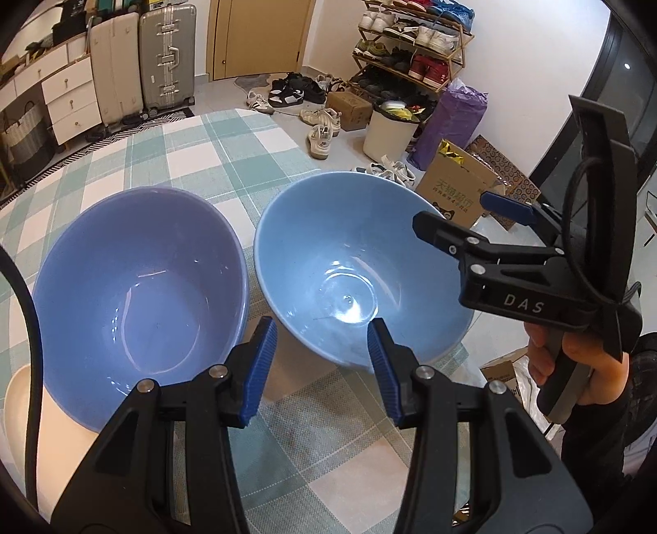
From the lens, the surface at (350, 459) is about 16 centimetres away.
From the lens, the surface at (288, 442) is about 17 centimetres away.
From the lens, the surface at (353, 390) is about 20 centimetres away.
